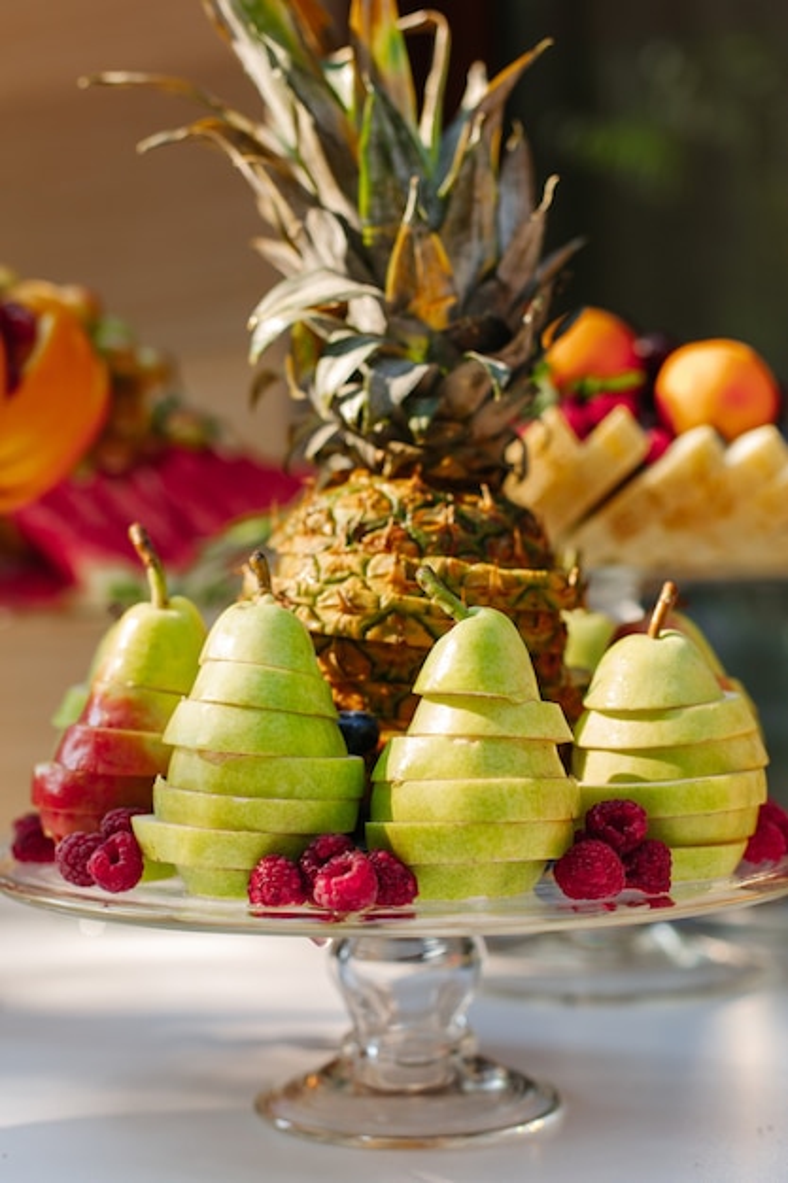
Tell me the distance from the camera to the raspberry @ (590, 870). 871 millimeters
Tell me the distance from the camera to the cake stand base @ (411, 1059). 999 millimeters
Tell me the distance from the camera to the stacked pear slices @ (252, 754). 883 millimeters
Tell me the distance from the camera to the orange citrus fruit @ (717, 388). 1267 millimeters
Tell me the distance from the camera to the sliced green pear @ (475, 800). 870 millimeters
